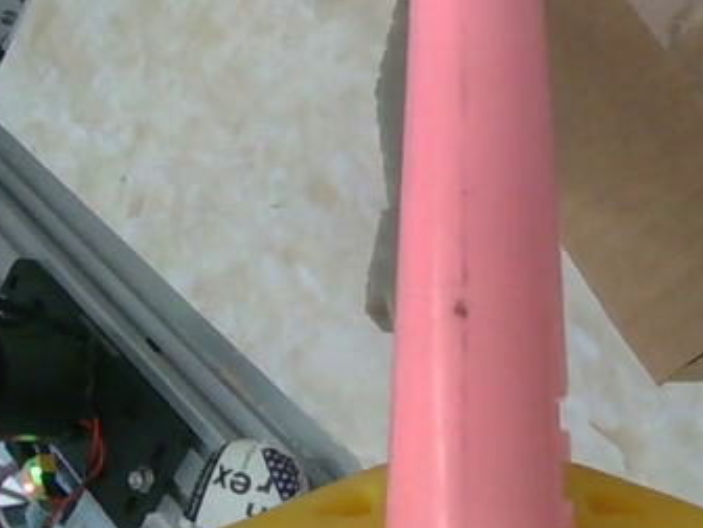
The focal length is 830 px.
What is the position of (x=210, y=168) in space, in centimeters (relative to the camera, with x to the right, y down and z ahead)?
(-8.2, -5.7, 49.8)

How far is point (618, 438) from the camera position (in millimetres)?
334

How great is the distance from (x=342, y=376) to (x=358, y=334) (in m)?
0.023

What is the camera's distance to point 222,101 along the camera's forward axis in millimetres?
497

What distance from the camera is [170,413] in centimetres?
48.3

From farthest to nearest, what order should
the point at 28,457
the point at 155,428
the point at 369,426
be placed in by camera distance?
1. the point at 28,457
2. the point at 155,428
3. the point at 369,426

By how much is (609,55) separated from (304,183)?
0.284 meters

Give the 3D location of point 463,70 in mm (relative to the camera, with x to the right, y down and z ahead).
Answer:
(9, -16, 65)

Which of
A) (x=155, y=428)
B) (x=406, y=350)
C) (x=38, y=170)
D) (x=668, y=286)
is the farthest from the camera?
(x=38, y=170)

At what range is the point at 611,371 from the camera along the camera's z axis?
33.8 centimetres

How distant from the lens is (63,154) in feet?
1.919

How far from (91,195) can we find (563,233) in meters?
0.437

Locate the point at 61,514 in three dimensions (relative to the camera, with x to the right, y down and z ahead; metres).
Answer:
(-0.169, 0.147, 0.530)

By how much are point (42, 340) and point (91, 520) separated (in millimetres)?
112

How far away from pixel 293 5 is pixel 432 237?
0.437 m

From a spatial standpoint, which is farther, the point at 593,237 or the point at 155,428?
the point at 155,428

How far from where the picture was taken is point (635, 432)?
1.083 feet

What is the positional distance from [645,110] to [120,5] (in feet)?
1.555

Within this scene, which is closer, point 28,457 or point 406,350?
point 406,350

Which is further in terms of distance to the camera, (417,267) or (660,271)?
(660,271)

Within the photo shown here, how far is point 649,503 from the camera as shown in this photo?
0.080 m

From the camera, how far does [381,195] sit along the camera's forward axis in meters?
0.419

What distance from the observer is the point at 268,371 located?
1.482 feet
